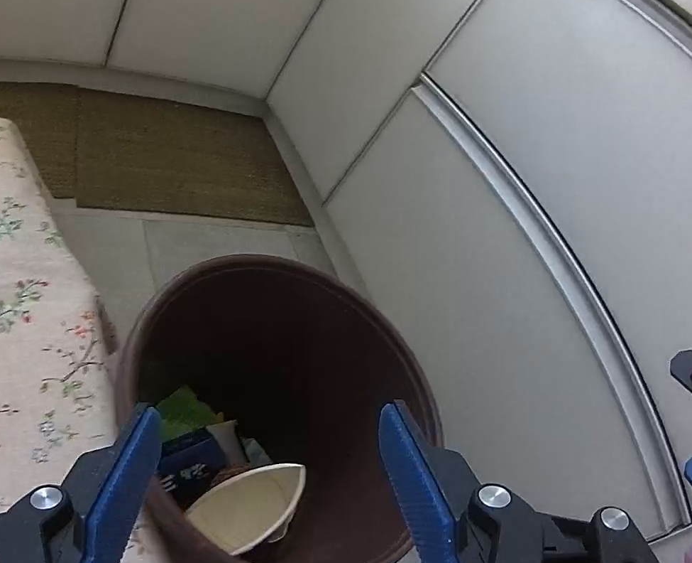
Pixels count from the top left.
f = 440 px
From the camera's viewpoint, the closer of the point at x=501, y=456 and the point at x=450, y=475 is the point at x=450, y=475.
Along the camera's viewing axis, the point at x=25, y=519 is 5.3 centimeters out.
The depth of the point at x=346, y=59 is 80.6 centimeters.
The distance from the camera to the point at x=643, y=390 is 40.3 centimeters.
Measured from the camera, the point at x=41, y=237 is 28.2 centimeters away.
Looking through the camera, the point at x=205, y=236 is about 75.2 centimeters away.
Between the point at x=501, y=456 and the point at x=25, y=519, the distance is 59.4 centimeters.
